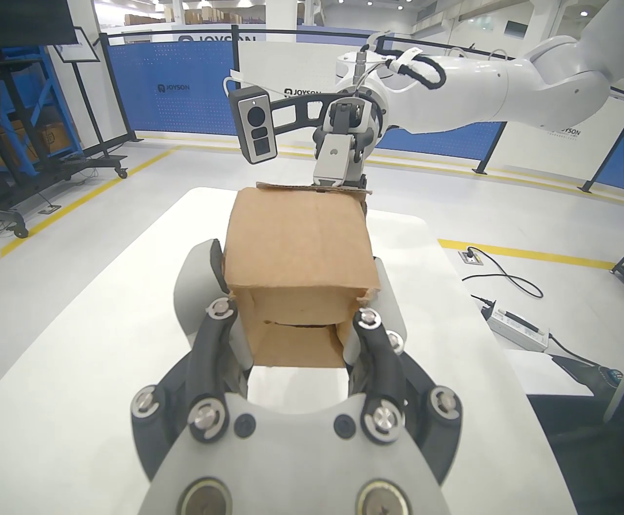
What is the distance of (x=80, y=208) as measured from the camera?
1.639 m

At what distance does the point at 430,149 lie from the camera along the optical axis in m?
2.721

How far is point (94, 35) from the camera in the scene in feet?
7.056

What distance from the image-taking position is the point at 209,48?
226.5 centimetres

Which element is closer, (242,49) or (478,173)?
(242,49)

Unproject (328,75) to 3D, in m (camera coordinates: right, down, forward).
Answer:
(0.310, -1.906, 2.315)

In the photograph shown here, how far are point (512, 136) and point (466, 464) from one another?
3.640 meters

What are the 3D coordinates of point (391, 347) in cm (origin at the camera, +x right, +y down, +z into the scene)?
(3.4, 3.1, 8.3)

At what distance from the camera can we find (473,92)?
253 mm

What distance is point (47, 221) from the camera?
4.925ft

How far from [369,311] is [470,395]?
0.272m

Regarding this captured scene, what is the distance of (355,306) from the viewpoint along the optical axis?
0.353ft

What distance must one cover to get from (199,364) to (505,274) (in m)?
1.853

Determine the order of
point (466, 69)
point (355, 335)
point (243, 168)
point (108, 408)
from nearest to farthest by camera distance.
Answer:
point (355, 335)
point (108, 408)
point (466, 69)
point (243, 168)

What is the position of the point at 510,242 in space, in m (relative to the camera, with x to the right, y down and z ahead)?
(1.557, -0.143, 1.638)

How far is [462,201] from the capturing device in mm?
2113

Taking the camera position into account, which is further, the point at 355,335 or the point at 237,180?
the point at 237,180

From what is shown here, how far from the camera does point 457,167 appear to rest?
280.7 cm

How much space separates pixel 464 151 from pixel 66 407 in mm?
3607

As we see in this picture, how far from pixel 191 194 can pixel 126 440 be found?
1.651ft

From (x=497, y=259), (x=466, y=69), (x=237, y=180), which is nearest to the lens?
(x=466, y=69)

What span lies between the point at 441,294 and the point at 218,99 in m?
3.113

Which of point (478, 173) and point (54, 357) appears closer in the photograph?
point (54, 357)
